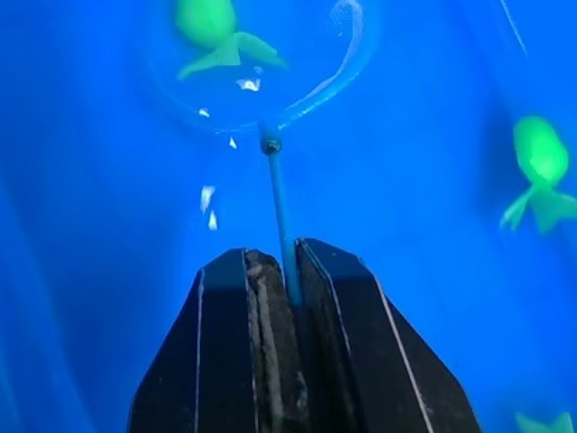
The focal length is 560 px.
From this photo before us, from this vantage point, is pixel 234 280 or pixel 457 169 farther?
pixel 457 169

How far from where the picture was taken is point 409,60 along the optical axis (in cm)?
18.9

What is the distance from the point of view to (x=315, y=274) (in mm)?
79

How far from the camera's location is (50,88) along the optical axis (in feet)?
0.488

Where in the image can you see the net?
(277,200)

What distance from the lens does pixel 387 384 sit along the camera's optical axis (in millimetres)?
63

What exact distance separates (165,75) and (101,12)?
0.027 meters

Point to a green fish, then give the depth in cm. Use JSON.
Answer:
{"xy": [207, 16], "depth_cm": 15.6}

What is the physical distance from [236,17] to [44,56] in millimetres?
57

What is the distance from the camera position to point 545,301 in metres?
0.192

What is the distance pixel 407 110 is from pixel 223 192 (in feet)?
0.227

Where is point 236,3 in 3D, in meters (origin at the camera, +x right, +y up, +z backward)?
(-0.016, 0.066, -0.171)

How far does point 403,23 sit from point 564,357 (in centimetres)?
12.2

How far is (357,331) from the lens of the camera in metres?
0.067

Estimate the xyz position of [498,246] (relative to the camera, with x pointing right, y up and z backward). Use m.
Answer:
(0.068, -0.010, -0.190)

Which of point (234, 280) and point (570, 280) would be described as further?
point (570, 280)

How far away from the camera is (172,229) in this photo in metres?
0.153

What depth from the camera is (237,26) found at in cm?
16.7
